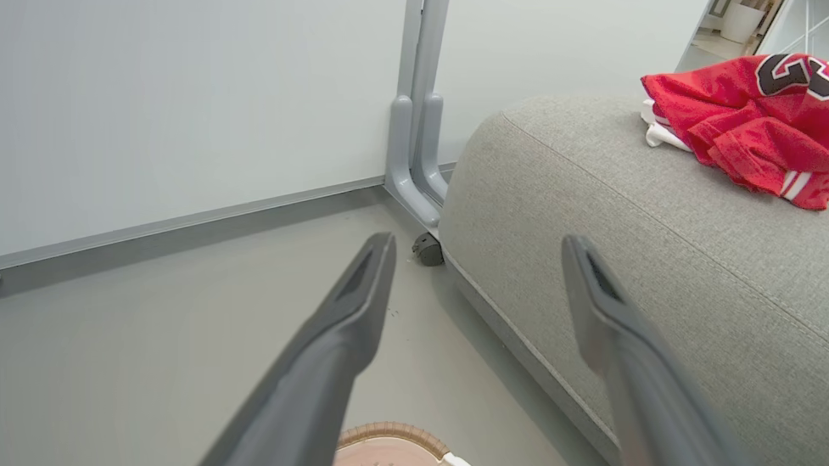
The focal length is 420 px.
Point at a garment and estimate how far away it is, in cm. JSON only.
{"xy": [788, 120], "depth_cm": 36.9}
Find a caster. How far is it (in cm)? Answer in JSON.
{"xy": [426, 247], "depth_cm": 67.6}
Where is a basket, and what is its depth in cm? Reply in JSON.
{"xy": [392, 459], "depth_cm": 35.3}
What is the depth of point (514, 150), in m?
0.47
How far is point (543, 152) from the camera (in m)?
0.45
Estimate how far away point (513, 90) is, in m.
0.85
